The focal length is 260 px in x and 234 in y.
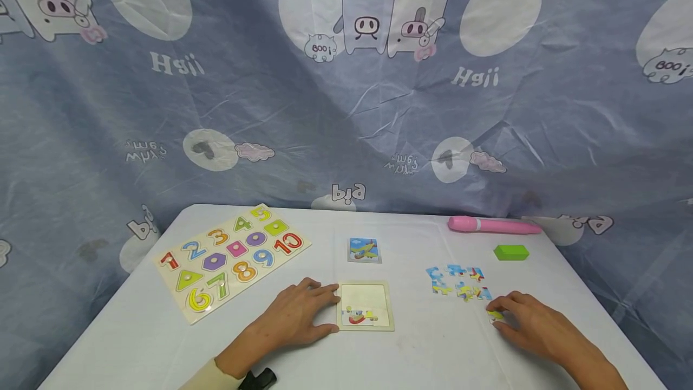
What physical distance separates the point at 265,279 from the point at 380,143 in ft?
1.361

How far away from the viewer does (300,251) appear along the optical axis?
624mm

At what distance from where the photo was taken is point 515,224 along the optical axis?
67.2 cm

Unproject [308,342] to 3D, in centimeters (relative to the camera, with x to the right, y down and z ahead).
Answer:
(-5.1, 27.3, 42.8)

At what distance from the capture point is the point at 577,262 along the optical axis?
651 millimetres

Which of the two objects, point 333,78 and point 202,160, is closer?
point 333,78

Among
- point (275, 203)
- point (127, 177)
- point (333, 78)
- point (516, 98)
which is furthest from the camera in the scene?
point (275, 203)

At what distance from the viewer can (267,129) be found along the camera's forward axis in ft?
1.928

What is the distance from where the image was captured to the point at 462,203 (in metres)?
0.724

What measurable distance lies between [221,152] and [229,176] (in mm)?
83

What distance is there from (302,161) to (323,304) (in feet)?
1.213

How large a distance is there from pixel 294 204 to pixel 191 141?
317mm

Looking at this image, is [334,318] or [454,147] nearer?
[334,318]

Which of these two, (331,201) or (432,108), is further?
(331,201)

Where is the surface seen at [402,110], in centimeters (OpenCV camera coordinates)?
(13.5, -20.1, 54.6)

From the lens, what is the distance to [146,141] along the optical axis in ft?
1.982

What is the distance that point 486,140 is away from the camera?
620 mm

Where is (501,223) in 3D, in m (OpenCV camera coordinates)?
(0.428, 0.082, 0.676)

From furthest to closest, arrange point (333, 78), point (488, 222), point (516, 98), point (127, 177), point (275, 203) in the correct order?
point (275, 203), point (488, 222), point (127, 177), point (516, 98), point (333, 78)

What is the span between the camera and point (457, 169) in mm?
664

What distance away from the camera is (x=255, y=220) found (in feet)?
2.287

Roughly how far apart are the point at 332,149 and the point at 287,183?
0.179m

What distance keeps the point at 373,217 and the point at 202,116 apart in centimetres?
50.3
